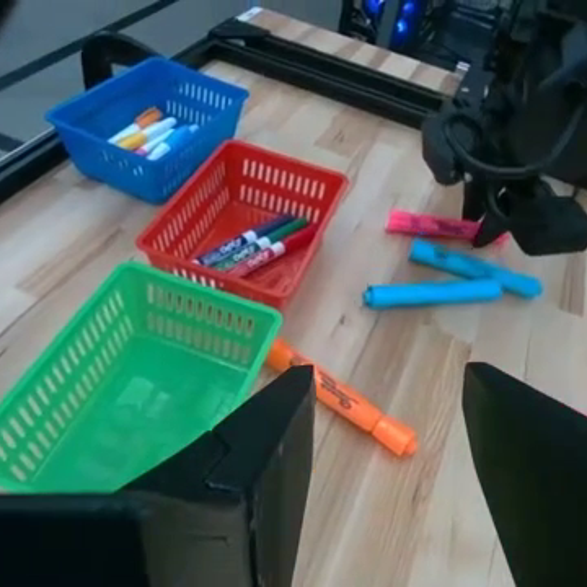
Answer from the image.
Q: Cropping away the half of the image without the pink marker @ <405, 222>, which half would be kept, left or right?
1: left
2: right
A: 2: right
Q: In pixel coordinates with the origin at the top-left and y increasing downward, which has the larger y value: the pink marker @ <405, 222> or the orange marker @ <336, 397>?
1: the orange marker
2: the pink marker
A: 1: the orange marker
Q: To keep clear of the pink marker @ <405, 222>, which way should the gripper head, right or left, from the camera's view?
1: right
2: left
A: 2: left
